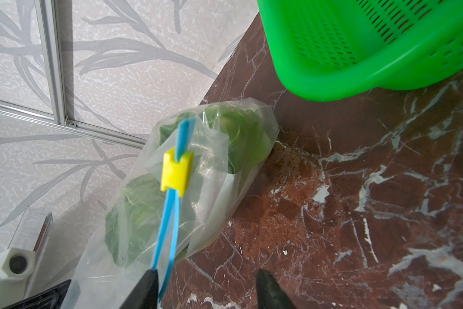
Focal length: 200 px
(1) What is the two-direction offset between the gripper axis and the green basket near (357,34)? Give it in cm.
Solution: Right 15.3 cm / up 10.3 cm
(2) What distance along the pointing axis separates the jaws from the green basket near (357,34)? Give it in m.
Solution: 0.177 m
